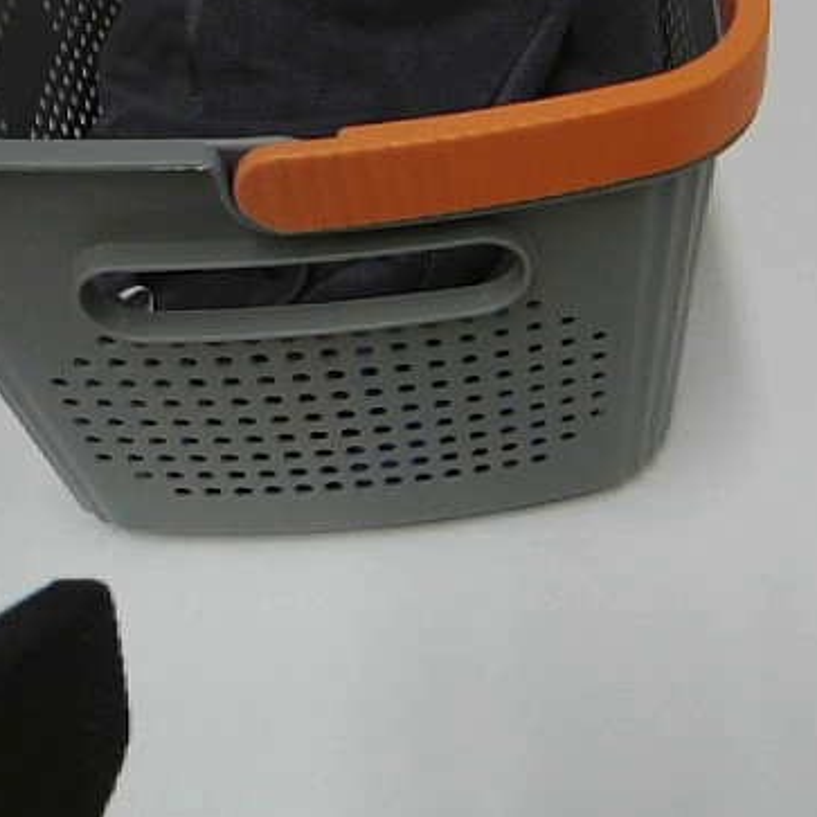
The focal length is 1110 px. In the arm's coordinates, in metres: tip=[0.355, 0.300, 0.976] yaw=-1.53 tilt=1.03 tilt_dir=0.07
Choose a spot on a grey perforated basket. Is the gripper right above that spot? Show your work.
Grey perforated basket: pixel (385, 401)
Spot straight below the gripper: below the picture
Gap right in the picture ≈ -0.058 m
Gap up in the picture ≈ 0.154 m
Picture right, in the arm's axes = (cos(yaw), sin(yaw)) = (cos(-1.53), sin(-1.53)) = (0.041, -0.999)
Picture up, in the arm's axes = (-sin(yaw), cos(yaw)) = (0.999, 0.041)
Move = gap right · picture right + gap up · picture up = -0.058 · (0.041, -0.999) + 0.154 · (0.999, 0.041) = (0.151, 0.064) m
Target = tip + move = (0.355, 0.300) + (0.151, 0.064) = (0.506, 0.364) m
Distance to move = √(0.151² + 0.064²) = 0.164 m
Lined up (within 0.02 m)? 0.164 ≥ 0.02, so no
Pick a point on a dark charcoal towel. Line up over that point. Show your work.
Dark charcoal towel: pixel (372, 19)
Spot straight below the gripper: below the picture
Gap right in the picture ≈ -0.077 m
Gap up in the picture ≈ 0.325 m
Picture right, in the arm's axes = (cos(yaw), sin(yaw)) = (cos(-1.53), sin(-1.53)) = (0.041, -0.999)
Picture up, in the arm's axes = (-sin(yaw), cos(yaw)) = (0.999, 0.041)
Move = gap right · picture right + gap up · picture up = -0.077 · (0.041, -0.999) + 0.325 · (0.999, 0.041) = (0.322, 0.090) m
Target = tip + move = (0.355, 0.300) + (0.322, 0.090) = (0.677, 0.390) m
Distance to move = √(0.322² + 0.090²) = 0.334 m
Lined up before moving (within 0.02 m)? 0.334 ≥ 0.02, so no
